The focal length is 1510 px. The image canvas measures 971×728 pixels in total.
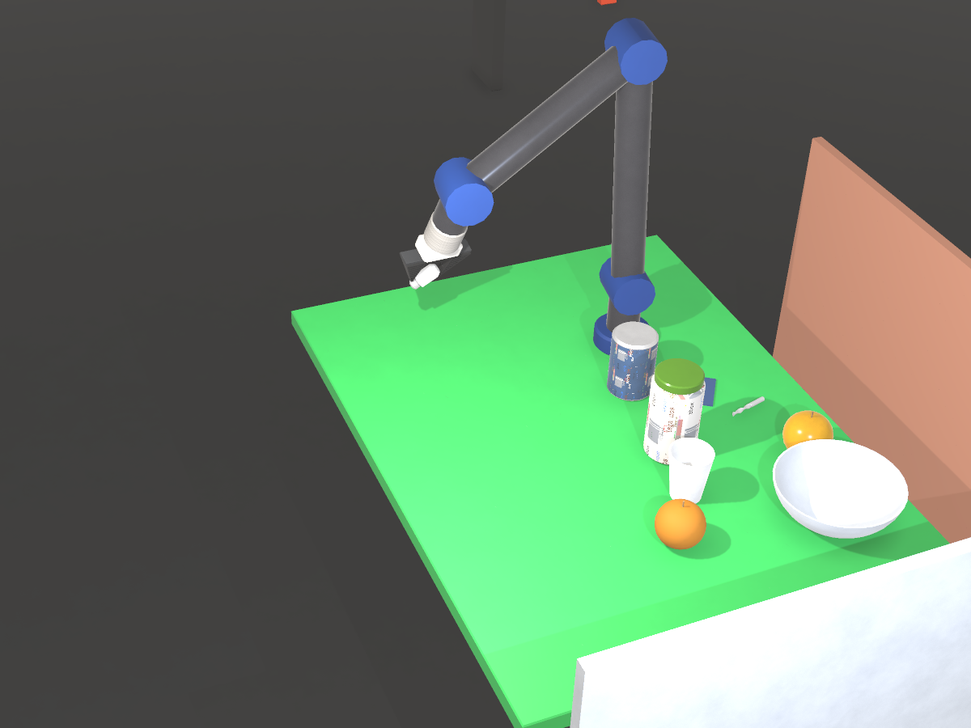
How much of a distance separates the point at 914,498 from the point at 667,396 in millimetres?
816

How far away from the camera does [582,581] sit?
82.57 inches

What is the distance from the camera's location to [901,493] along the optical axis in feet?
7.187

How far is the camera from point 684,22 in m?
5.408

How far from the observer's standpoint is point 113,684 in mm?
2884

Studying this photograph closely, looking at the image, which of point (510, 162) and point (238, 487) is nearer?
point (510, 162)

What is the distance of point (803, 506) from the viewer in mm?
2230

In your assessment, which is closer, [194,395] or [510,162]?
[510,162]

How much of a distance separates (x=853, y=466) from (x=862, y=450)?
27 millimetres

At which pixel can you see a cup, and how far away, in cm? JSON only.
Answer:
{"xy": [689, 467], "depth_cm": 217.6}

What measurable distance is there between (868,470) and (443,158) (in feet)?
8.299

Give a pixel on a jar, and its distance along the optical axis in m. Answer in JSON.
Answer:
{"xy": [673, 406], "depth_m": 2.229}

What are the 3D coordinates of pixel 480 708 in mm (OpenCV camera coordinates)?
(-10, 654, 2867)

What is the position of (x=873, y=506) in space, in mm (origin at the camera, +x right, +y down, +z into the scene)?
(572, 211, 2225)

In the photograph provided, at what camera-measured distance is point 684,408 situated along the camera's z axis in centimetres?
223.0

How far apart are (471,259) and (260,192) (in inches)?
27.18

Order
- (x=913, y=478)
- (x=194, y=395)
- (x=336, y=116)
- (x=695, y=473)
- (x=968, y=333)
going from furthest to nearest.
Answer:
(x=336, y=116)
(x=194, y=395)
(x=913, y=478)
(x=968, y=333)
(x=695, y=473)

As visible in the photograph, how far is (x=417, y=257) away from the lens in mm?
2302

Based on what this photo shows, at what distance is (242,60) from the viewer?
16.562ft
